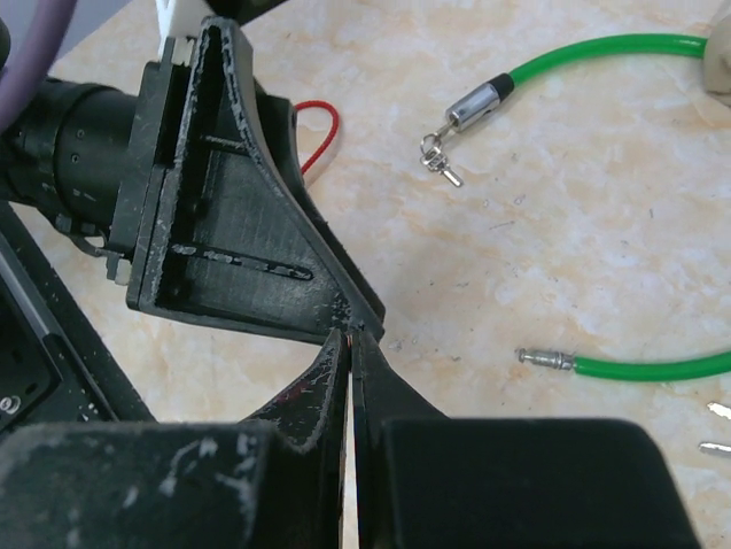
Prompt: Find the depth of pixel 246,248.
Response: 16.1 centimetres.

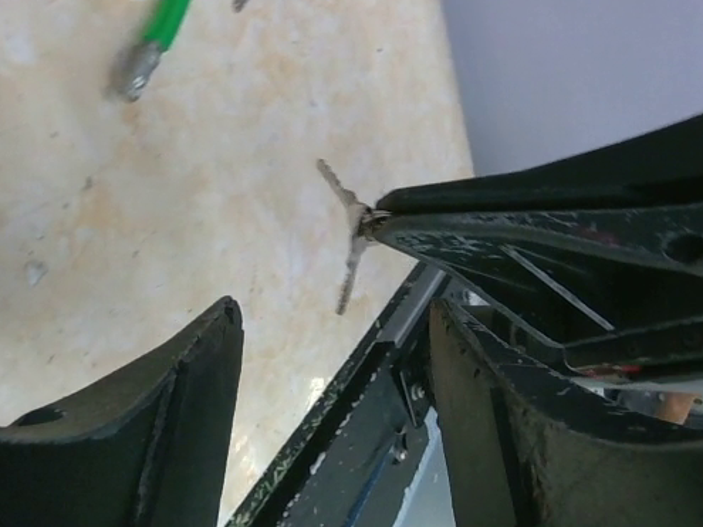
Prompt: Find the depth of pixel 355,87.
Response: 44.6 centimetres.

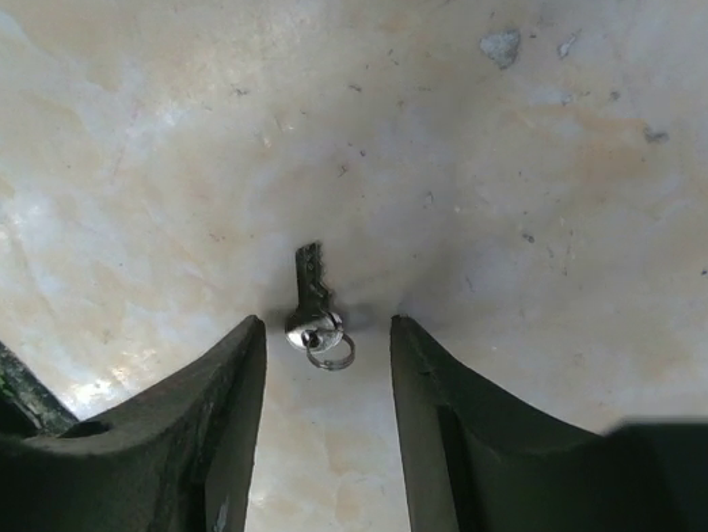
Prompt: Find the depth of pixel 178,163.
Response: 13.4 centimetres.

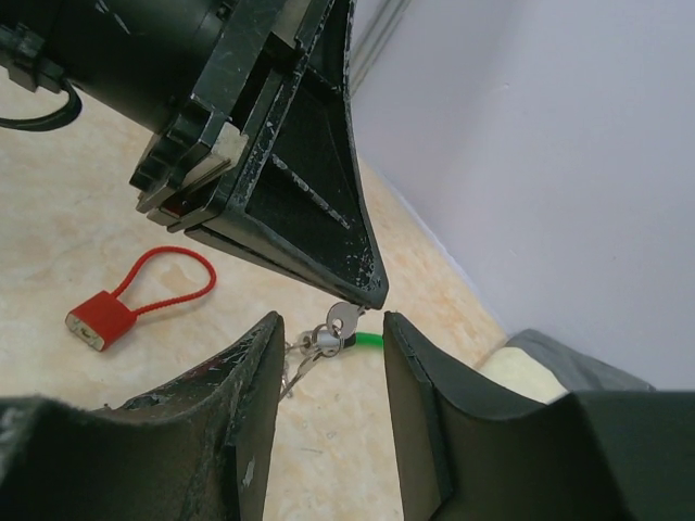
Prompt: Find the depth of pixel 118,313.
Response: 30.5 centimetres.

